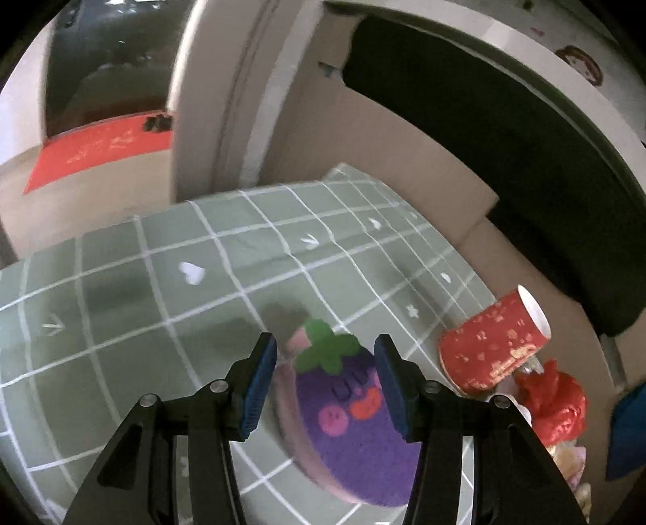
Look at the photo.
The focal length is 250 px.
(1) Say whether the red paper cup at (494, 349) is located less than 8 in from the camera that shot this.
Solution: Yes
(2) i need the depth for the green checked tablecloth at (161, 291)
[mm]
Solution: Maybe 117 mm.
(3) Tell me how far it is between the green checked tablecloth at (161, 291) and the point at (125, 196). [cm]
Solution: About 111.4 cm.
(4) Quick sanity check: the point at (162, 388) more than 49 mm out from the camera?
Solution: Yes
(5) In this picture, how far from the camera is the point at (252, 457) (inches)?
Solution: It's about 3.5 in away.
